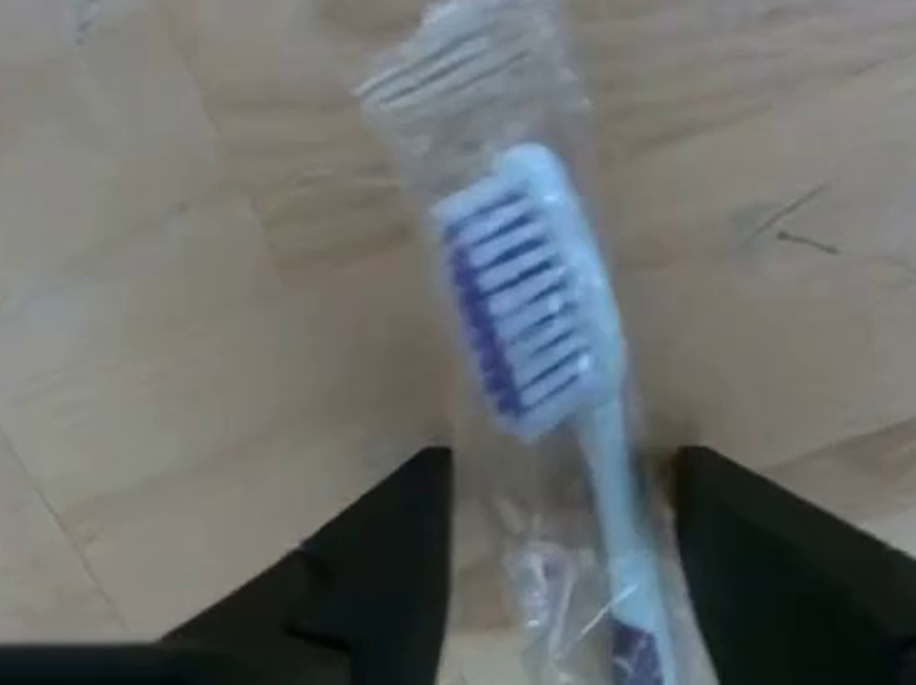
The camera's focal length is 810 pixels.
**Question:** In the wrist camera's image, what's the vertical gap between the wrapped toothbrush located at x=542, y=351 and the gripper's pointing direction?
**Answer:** Up: 22 mm.

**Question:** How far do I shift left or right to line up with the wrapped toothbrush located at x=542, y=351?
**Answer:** Left: 4 mm.

